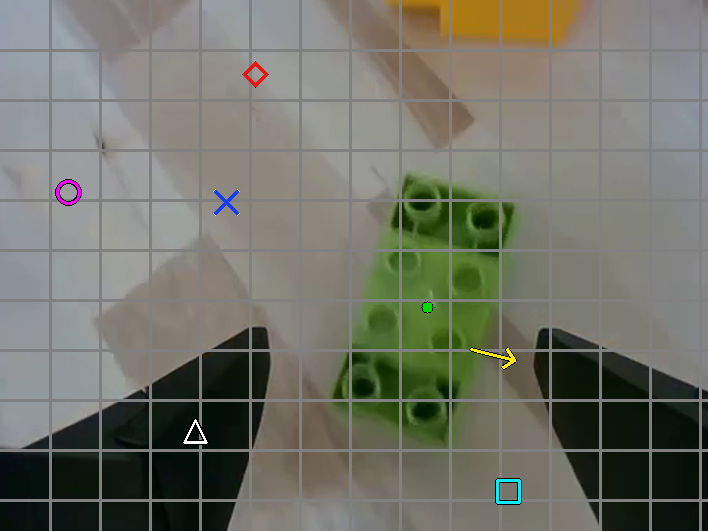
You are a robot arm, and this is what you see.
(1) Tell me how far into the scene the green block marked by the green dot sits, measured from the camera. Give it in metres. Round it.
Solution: 0.12 meters
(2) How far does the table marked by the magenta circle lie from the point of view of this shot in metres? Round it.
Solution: 0.16 meters
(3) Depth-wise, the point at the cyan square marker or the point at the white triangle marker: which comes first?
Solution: the point at the white triangle marker
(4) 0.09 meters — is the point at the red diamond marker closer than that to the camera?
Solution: no
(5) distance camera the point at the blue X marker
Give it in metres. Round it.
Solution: 0.16 meters
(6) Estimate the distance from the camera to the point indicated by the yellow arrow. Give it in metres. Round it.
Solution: 0.13 meters
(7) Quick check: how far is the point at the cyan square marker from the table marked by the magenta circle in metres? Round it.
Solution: 0.17 meters
